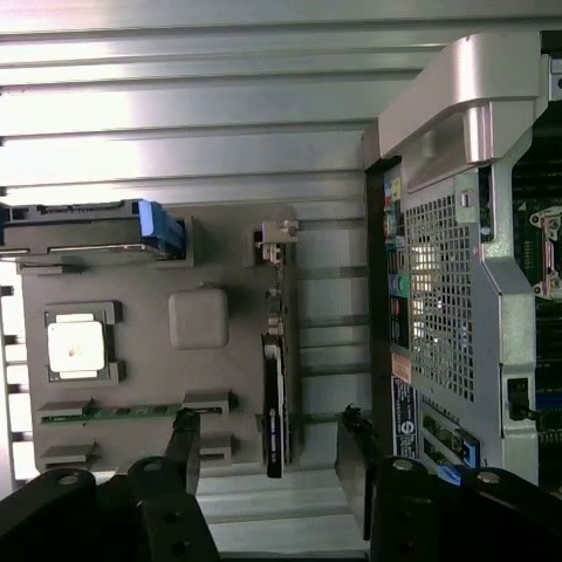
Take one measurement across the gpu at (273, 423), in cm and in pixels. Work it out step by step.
True span ≈ 9.4 cm
Edges: (272, 334), (274, 477)
Apparent span = √((274 - 272)² + (477 - 334)²) = 143 px
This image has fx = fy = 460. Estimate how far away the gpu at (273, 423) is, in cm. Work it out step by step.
Distance from the camera = focal length · true span / apparent span = 460 · 9.4 / 143 = 30.2 cm
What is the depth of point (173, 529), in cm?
7.8
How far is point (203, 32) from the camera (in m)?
0.367
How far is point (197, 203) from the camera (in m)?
0.372
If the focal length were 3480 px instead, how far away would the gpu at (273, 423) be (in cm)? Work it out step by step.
Distance from the camera = focal length · true span / apparent span = 3480 · 9.4 / 143 = 228.8 cm
